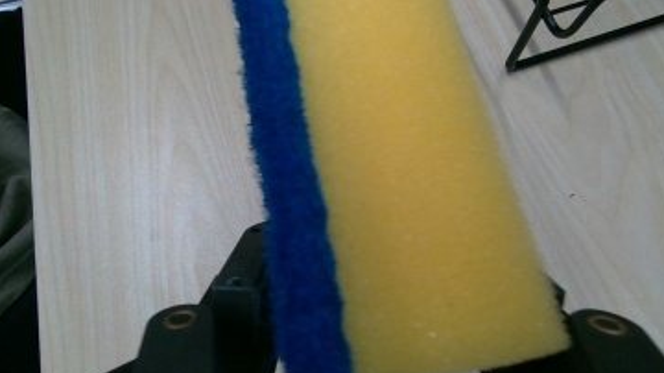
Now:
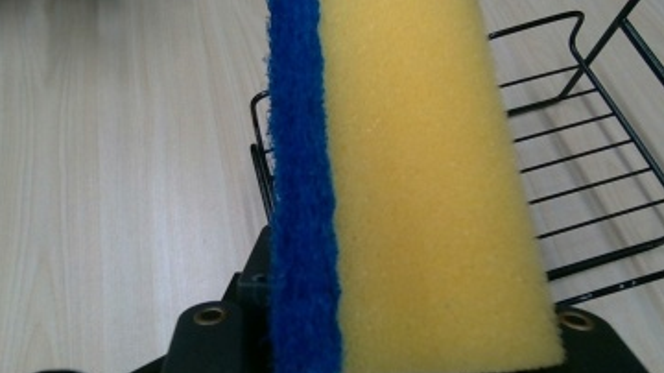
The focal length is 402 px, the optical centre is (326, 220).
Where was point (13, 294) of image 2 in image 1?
[128, 41]
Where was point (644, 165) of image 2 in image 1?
out of view
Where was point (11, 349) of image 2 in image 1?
[137, 93]
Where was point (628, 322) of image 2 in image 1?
out of view
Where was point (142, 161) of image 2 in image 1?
out of view
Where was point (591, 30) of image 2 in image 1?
out of view
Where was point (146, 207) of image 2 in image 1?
out of view
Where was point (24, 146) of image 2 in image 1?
out of view
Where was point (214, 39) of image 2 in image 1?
out of view
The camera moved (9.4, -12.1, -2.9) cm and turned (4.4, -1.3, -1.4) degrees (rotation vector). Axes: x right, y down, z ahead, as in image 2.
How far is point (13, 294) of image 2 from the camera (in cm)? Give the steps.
In image 1: (128, 41)
Lens distortion: small
Without the rotation = (128, 41) rotated by (-4.4, 1.3, 1.4) degrees = (149, 74)
Shift in y = 74 − 294 = -220 px
Pixels from centre = 74 − 220 = -146 px
Depth = (focal length × move down − pixels from centre × move ahead) ÷ shift = (402 × (-12.1) − (-146) × (-2.9)) ÷ (-220) = (-4864.2 − 423.4) ÷ (-220) = -5287.6 ÷ (-220) = 24.0 cm
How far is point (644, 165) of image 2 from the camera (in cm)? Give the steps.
In image 1: out of view, so can't triangulate
Depth by eye ≈ 24.2 cm
